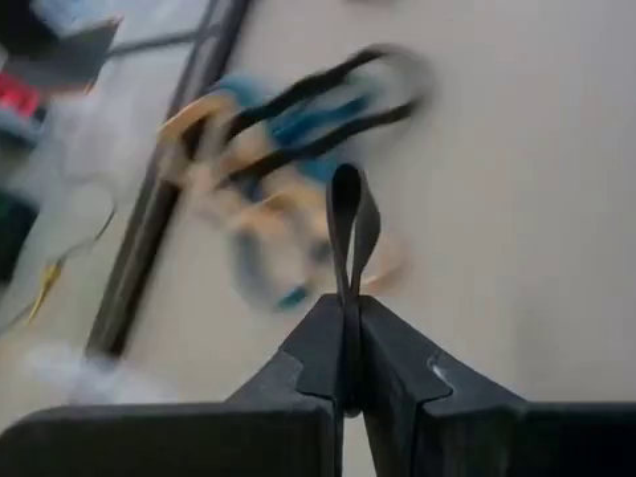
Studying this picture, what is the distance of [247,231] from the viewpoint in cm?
29.9

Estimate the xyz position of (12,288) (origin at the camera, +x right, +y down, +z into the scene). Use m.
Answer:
(-1.585, 0.258, 2.166)

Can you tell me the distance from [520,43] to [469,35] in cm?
3.3

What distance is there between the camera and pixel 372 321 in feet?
0.291

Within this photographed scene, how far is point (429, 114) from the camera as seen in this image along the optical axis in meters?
0.275

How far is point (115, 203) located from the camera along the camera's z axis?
1.908 metres

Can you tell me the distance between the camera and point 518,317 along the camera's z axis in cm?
21.4

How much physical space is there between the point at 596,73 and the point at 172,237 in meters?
0.314

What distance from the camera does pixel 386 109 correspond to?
0.288 m

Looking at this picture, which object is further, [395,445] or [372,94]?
[372,94]

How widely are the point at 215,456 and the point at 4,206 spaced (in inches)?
106.61

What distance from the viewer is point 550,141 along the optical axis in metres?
0.232

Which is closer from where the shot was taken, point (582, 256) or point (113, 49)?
point (582, 256)

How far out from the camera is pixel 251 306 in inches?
11.74

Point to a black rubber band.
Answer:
(347, 221)

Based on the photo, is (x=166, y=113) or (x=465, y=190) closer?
(x=465, y=190)

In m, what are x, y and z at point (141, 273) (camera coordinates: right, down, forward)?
(-0.149, 0.030, 0.357)

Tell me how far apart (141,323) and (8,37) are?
3439 mm
